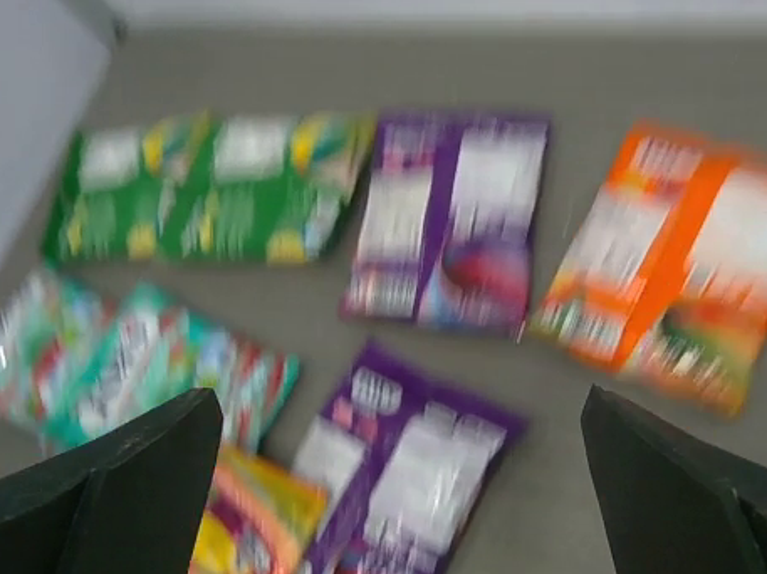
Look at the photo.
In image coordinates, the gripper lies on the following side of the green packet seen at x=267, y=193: right.
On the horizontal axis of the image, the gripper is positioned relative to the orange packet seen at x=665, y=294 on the left.
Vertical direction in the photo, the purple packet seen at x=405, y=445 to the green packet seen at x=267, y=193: up.
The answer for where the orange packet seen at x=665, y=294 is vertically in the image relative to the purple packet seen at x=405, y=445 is up.
